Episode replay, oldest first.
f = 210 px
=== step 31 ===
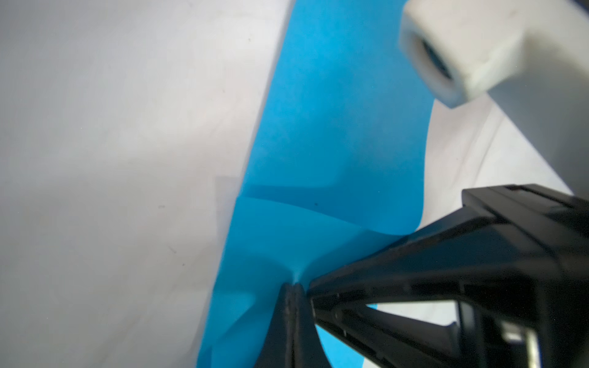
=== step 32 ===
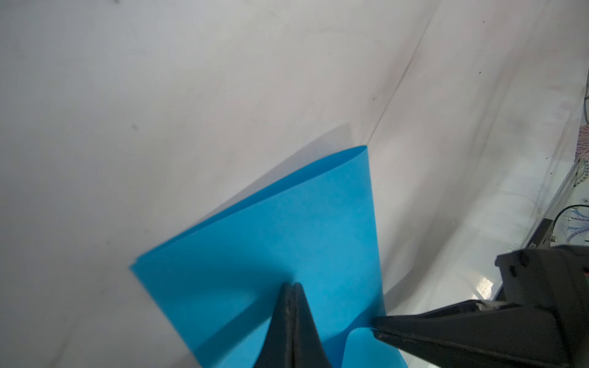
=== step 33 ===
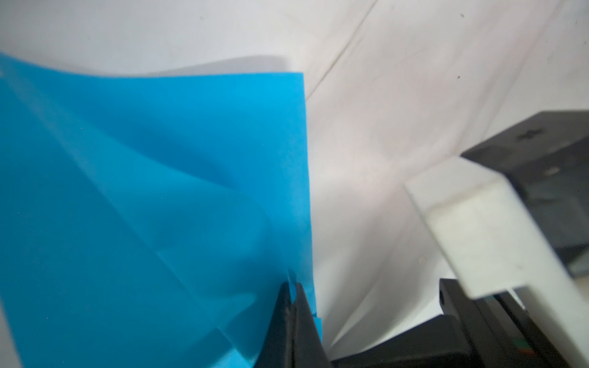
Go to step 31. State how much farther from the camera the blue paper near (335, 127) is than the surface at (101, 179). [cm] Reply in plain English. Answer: It's 3.3 cm deeper.
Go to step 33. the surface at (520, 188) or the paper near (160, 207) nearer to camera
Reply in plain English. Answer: Should be the surface at (520, 188).
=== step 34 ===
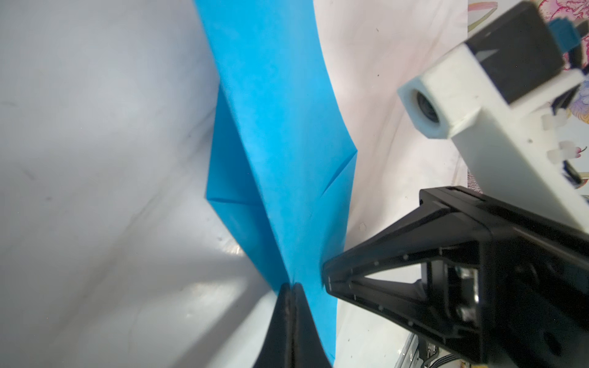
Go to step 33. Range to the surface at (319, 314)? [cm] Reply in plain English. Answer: Roughly 11.0 cm.
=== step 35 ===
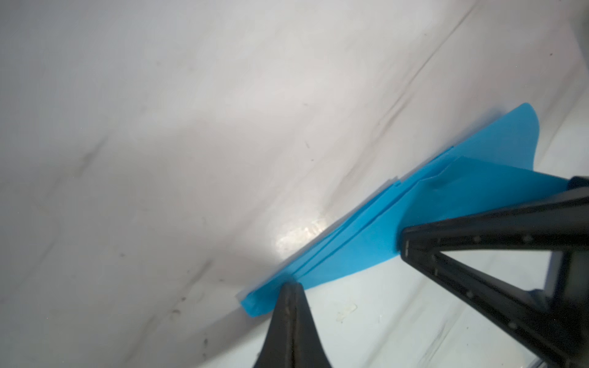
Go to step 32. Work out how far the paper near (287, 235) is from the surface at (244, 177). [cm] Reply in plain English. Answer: I get 3.2 cm.
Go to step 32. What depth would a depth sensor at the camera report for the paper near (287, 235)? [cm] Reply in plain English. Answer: That's 9.2 cm.
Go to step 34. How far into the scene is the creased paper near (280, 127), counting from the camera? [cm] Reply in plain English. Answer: The creased paper near (280, 127) sits about 8.4 cm away.
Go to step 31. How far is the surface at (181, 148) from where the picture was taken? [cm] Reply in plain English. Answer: About 7.3 cm from the camera.
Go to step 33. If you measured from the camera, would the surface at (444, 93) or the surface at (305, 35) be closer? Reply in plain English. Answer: The surface at (305, 35) is closer to the camera.
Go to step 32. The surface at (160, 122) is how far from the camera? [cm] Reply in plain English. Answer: 6.2 cm.
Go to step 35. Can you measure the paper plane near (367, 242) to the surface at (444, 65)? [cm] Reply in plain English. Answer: Looks like 9.7 cm.
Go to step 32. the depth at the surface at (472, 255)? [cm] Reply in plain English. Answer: I'd say 21.3 cm.
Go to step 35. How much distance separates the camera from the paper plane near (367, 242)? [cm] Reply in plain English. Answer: 10.8 cm from the camera.
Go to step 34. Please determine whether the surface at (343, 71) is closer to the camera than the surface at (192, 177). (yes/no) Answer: No
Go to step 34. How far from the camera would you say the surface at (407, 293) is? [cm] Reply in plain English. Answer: Depth: 12.4 cm.
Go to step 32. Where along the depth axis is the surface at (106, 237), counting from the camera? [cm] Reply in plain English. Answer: 6.1 cm or so.
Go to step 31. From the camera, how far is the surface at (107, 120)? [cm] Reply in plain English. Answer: Approximately 6.4 cm.
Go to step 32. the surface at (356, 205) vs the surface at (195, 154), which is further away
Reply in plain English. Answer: I'd go with the surface at (356, 205).
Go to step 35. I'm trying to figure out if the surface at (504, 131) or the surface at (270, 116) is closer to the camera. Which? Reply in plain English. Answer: Looks like the surface at (270, 116).
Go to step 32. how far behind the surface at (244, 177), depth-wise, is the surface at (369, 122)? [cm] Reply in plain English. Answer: by 2.8 cm
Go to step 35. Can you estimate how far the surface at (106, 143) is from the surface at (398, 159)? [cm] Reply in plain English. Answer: It's about 12.3 cm.
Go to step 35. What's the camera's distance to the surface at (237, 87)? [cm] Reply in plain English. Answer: 7.5 cm, roughly.
